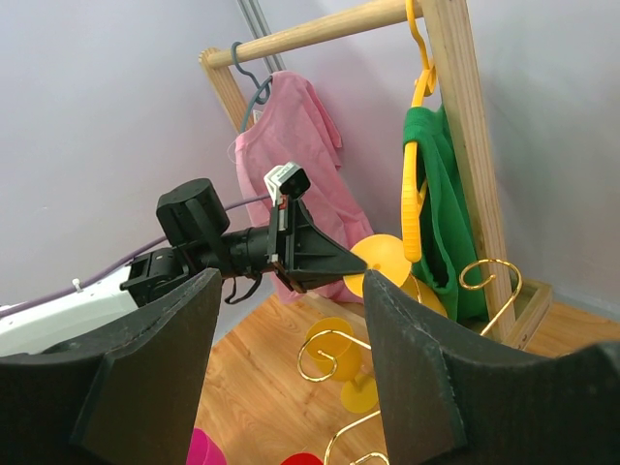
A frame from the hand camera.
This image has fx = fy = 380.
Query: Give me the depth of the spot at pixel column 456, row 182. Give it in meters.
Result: 0.447
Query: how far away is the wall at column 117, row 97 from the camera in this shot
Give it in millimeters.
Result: 750
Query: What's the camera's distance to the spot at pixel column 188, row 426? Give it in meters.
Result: 0.110
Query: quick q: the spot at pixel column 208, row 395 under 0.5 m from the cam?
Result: No
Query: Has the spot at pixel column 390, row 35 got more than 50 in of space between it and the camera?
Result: No
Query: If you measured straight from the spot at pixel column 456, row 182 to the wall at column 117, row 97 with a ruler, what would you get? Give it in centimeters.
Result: 66.9
